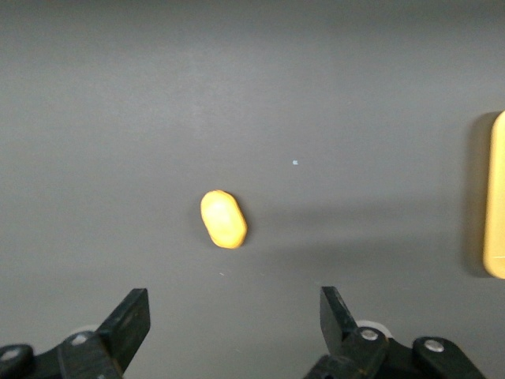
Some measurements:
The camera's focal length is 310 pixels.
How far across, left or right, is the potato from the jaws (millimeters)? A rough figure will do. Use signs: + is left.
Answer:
+36
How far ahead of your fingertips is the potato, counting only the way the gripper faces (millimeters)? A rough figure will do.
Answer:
283
